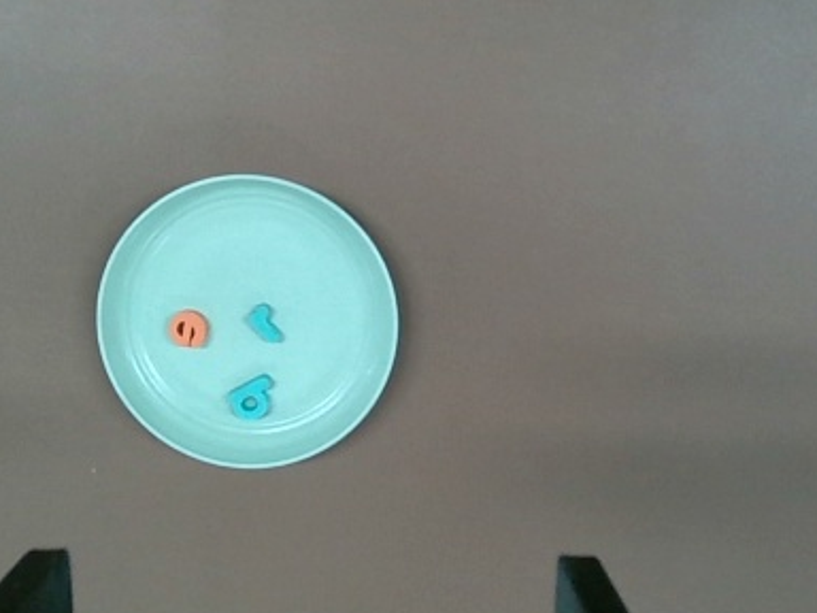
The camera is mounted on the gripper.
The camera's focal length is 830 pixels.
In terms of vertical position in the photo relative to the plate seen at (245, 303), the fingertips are further down.
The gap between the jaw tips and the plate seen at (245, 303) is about 0.41 metres.
